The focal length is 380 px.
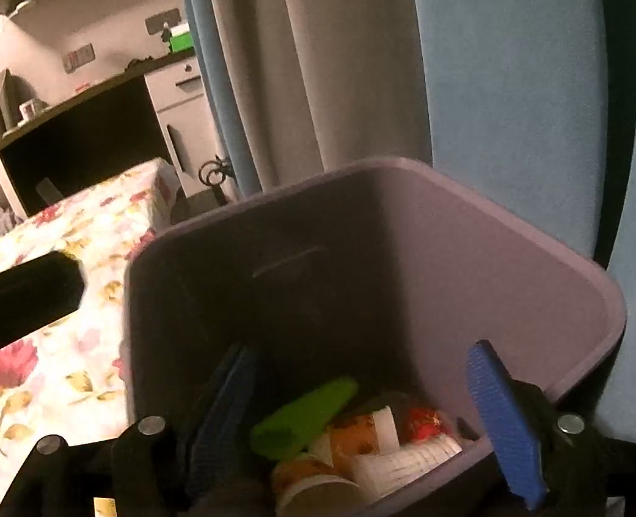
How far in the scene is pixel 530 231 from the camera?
7.69 inches

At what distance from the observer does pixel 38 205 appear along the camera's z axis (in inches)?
50.47

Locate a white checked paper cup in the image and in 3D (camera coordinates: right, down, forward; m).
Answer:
(410, 459), at (0.068, 0.156, 0.256)

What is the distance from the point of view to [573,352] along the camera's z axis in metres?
0.17

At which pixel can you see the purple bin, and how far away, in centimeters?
(593, 285), 15.2 centimeters

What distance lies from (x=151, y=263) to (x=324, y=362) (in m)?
0.21

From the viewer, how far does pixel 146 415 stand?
15.0 centimetres

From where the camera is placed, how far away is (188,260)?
279 mm

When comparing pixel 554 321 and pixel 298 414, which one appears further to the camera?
pixel 298 414

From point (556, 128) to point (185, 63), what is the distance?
132.7 cm

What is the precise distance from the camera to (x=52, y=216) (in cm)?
52.1

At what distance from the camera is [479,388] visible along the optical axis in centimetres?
9.8

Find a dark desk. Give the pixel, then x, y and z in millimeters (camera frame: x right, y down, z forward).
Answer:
(80,145), at (-1032, -476, 1334)

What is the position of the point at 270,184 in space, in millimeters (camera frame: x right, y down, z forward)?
(-59, -90, 451)

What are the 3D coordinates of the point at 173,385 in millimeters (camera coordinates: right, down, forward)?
(-86, 74, 203)

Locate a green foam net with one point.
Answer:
(303,417)

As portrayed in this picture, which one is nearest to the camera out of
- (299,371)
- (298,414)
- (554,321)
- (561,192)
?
(561,192)

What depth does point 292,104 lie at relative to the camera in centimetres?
36.5

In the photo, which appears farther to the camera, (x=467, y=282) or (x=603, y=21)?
(x=467, y=282)

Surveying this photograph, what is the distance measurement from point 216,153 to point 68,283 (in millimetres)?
1375

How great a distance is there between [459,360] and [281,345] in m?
0.17
